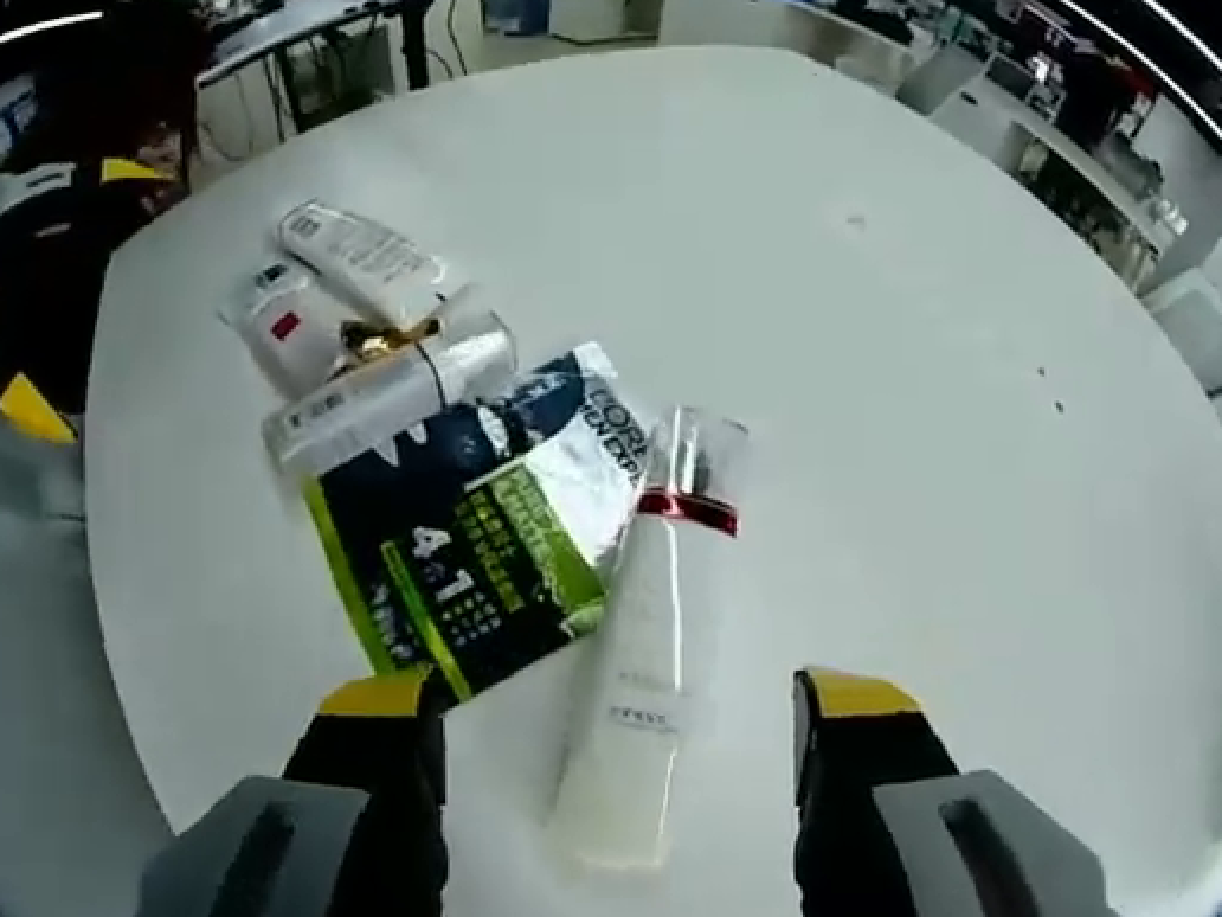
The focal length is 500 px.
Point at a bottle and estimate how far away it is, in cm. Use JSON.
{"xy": [657, 636], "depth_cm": 14.4}
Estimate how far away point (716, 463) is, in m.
0.183
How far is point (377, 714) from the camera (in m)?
0.079
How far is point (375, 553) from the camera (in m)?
0.184
